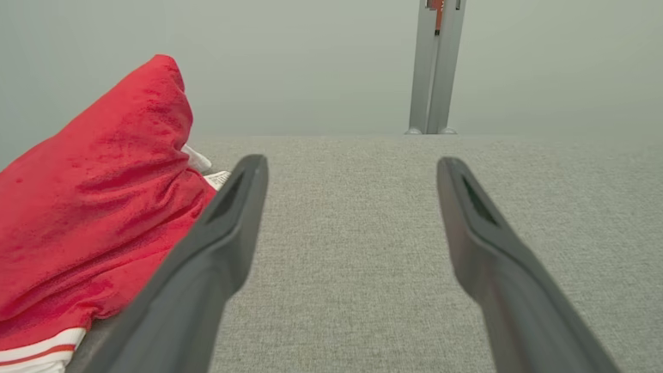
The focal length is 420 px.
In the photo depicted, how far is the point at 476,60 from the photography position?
2.402 ft

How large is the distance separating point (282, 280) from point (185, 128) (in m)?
0.13

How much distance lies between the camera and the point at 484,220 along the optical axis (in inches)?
3.34

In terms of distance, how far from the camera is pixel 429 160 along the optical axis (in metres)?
0.43

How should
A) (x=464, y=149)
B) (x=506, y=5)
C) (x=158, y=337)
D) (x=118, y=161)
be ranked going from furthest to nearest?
(x=506, y=5), (x=464, y=149), (x=118, y=161), (x=158, y=337)

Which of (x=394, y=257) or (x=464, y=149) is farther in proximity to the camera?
(x=464, y=149)

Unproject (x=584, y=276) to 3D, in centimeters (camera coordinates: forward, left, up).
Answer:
(28.5, -17.2, -6.1)

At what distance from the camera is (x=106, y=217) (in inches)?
10.10

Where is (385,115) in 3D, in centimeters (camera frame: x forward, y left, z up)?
(78.4, -10.3, 13.5)

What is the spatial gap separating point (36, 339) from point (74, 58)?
640mm

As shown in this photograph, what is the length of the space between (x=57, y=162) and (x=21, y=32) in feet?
2.03

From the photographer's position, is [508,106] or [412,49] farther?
[508,106]

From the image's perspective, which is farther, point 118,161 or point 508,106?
point 508,106

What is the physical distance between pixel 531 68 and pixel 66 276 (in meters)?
0.77

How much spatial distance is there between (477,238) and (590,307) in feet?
0.78

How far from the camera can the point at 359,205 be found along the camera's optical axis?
353 mm

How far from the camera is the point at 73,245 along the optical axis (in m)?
0.25

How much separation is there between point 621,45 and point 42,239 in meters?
0.89

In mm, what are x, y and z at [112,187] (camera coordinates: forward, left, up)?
(259, 134, -1)

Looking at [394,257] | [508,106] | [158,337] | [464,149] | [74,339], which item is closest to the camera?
[158,337]

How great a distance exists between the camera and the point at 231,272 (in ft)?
0.27

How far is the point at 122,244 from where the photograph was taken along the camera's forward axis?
266 millimetres

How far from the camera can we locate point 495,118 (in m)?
0.79
